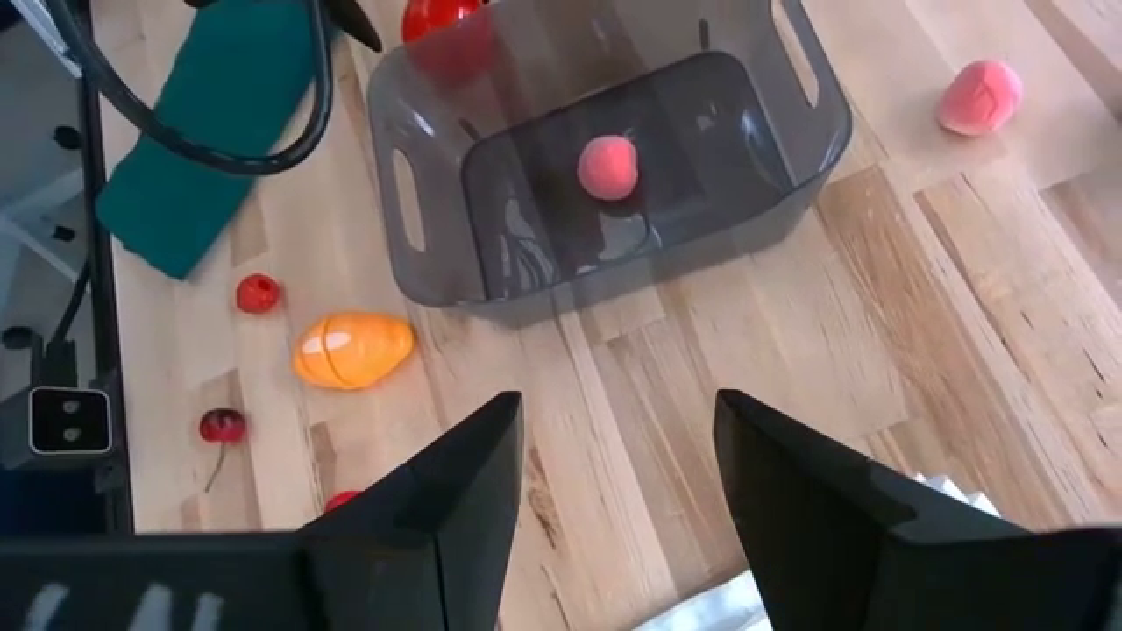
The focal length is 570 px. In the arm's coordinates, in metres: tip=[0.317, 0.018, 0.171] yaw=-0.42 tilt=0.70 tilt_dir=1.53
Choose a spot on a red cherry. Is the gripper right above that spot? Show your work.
Red cherry: at (258, 290)
Where the gripper would land: (707, 454)
Offset right in the image ≈ -0.263 m
Offset up in the image ≈ 0.101 m
Image right, in the arm's axes = (cos(yaw), sin(yaw)) = (cos(-0.42), sin(-0.42)) = (0.913, -0.408)
Image up, in the arm's axes = (-sin(yaw), cos(yaw)) = (0.408, 0.913)
Move = offset right × image right + offset up × image up = -0.263 × (0.913, -0.408) + 0.101 × (0.408, 0.913) = (-0.199, 0.200) m
New position = tip + move = (0.317, 0.018) + (-0.199, 0.200) = (0.118, 0.218) m
Length of the move = √((-0.199)² + 0.200²) = 0.282 m
Lined up (within 0.02 m)? 0.282 ≥ 0.02, so no
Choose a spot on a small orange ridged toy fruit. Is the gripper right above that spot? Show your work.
Small orange ridged toy fruit: at (356, 344)
Where the gripper would land: (707, 454)
Offset right in the image ≈ -0.180 m
Offset up in the image ≈ 0.059 m
Image right, in the arm's axes = (cos(yaw), sin(yaw)) = (cos(-0.42), sin(-0.42)) = (0.913, -0.408)
Image up, in the arm's axes = (-sin(yaw), cos(yaw)) = (0.408, 0.913)
Move = offset right × image right + offset up × image up = -0.180 × (0.913, -0.408) + 0.059 × (0.408, 0.913) = (-0.140, 0.127) m
New position = tip + move = (0.317, 0.018) + (-0.140, 0.127) = (0.177, 0.145) m
Length of the move = √((-0.140)² + 0.127²) = 0.189 m
Lined up (within 0.02 m)? 0.189 ≥ 0.02, so no
